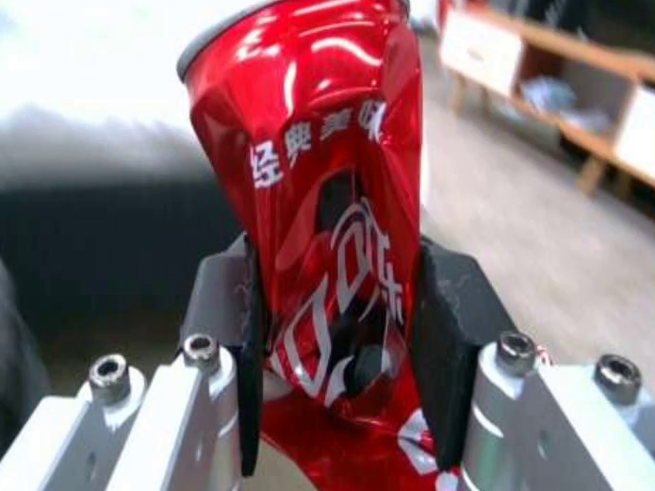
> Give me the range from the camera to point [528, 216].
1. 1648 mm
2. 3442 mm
1
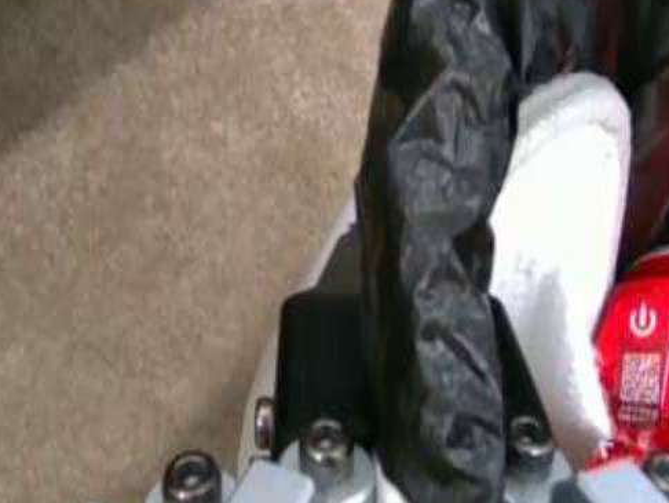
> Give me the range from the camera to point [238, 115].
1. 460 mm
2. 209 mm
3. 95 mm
1
